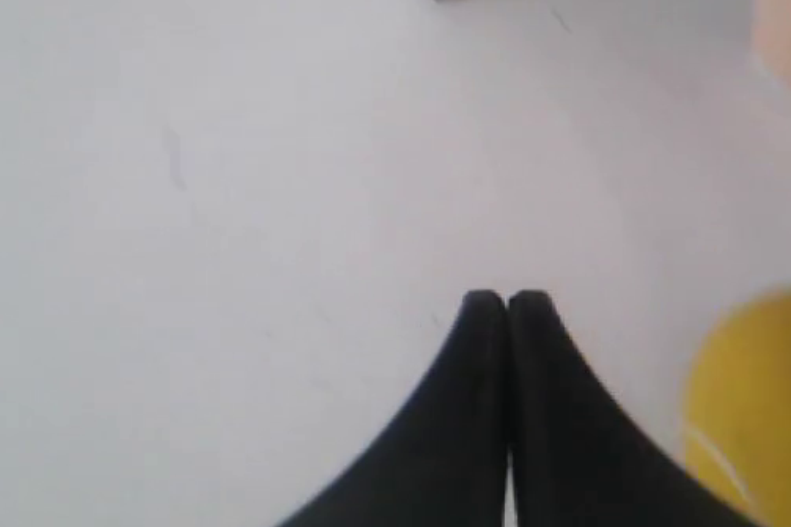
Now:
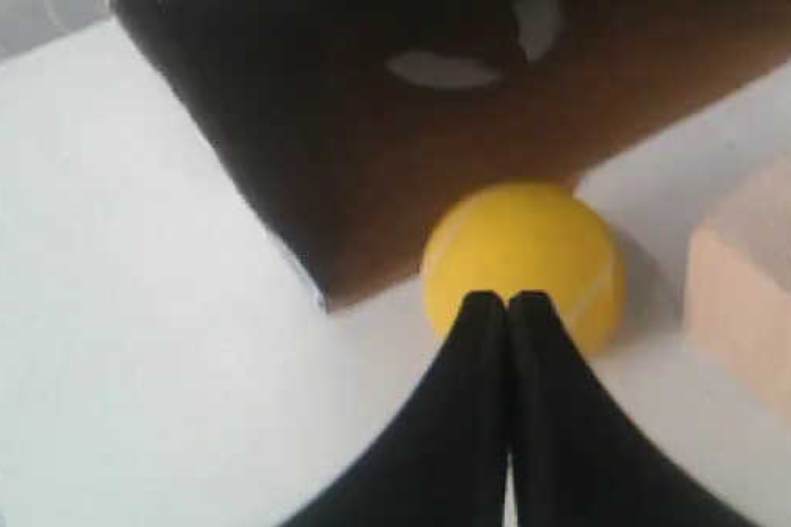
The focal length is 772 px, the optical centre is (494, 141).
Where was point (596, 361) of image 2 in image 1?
[667, 68]
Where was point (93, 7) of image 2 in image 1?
out of view
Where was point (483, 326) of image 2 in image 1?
on the gripper
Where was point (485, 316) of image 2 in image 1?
on the gripper
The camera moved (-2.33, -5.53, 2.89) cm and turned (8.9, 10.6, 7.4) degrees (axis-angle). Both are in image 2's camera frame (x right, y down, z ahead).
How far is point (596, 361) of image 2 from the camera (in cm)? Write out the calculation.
Match in image 1: (667, 68)
Lens distortion: small
Without the rotation = (667, 68) rotated by (-8.9, -10.6, -7.4) degrees = (518, 176)
Shift in y = 176 - 361 = -185 px
Pixels from centre = 176 - 141 = 35 px
Depth = (focal length * move down - pixels from centre * move ahead) / shift = (772 * (-5.53) - 35 * 2.89) / (-185) = (-4269.16 - 101.15) / (-185) = -4370.31 / (-185) = 23.6 cm
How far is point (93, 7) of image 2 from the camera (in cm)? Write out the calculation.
Match in image 1: out of view, so can't triangulate
Depth by eye ≈ 48.1 cm
